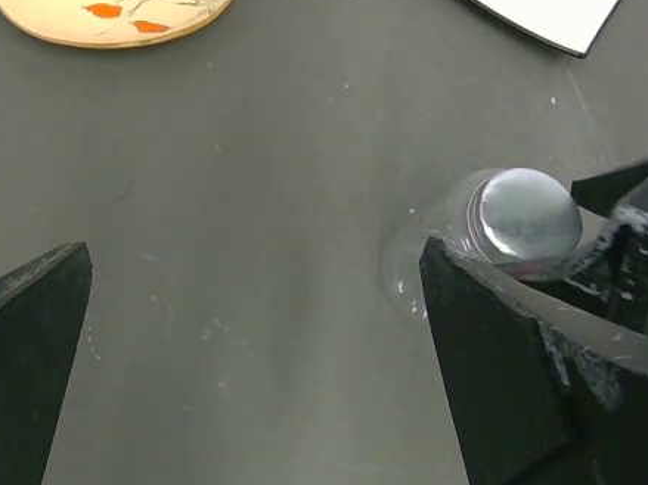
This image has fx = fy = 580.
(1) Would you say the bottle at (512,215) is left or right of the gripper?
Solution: right
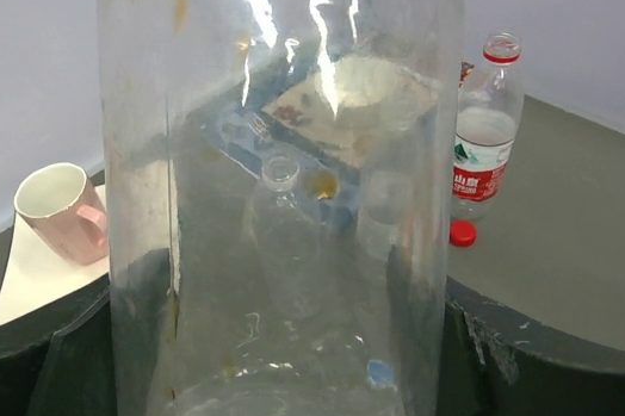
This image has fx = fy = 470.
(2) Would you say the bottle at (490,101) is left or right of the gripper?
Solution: right
